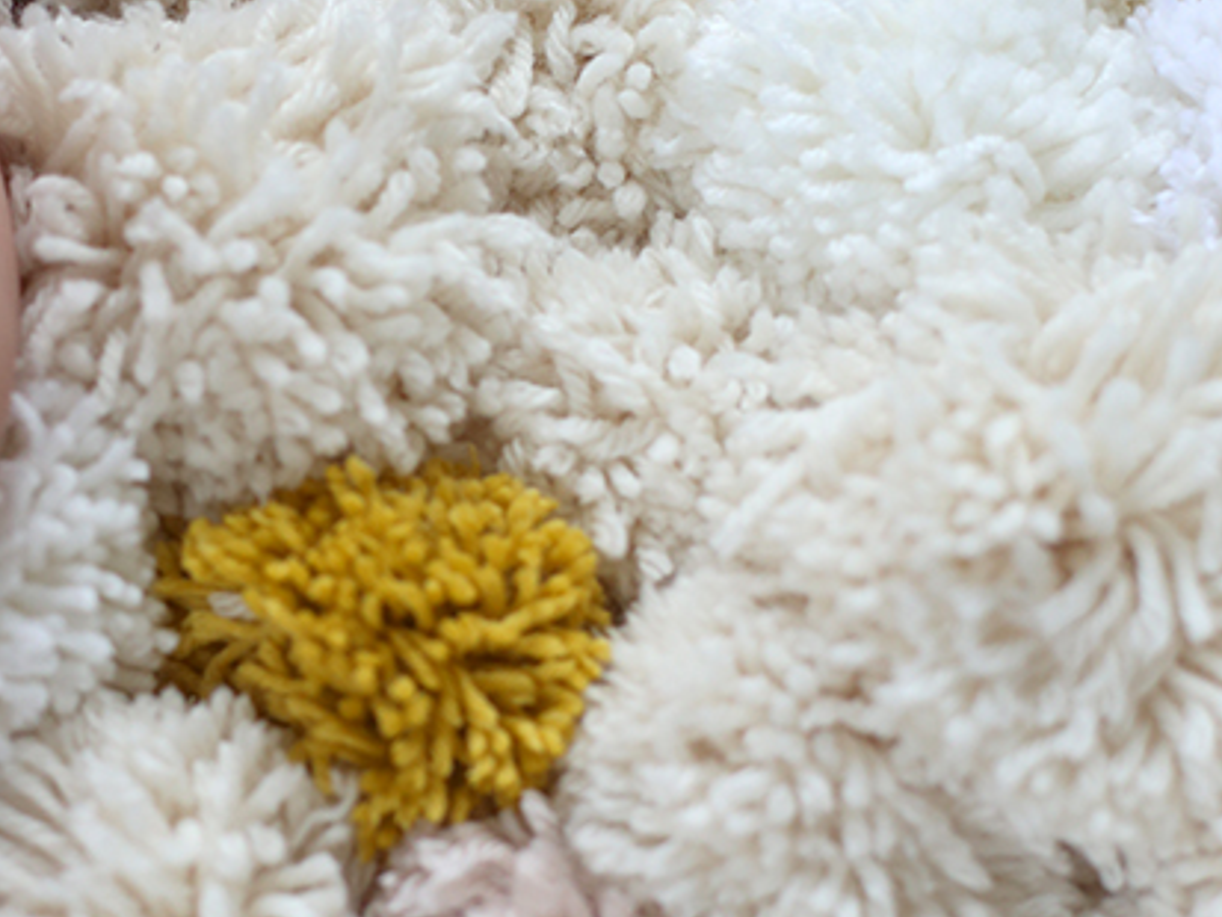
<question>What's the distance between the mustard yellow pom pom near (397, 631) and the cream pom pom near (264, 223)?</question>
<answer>approx. 7.0 centimetres</answer>
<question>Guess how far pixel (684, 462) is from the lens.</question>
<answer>approx. 43.9 centimetres</answer>
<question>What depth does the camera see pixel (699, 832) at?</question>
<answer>approx. 40.6 centimetres</answer>
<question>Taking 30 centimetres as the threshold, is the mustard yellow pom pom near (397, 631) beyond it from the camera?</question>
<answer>yep</answer>
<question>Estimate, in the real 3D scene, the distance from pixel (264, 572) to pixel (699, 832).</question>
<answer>approx. 8.0 centimetres</answer>
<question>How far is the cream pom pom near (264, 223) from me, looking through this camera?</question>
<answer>approx. 43.3 centimetres</answer>
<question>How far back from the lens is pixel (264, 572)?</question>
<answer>approx. 42.3 centimetres</answer>
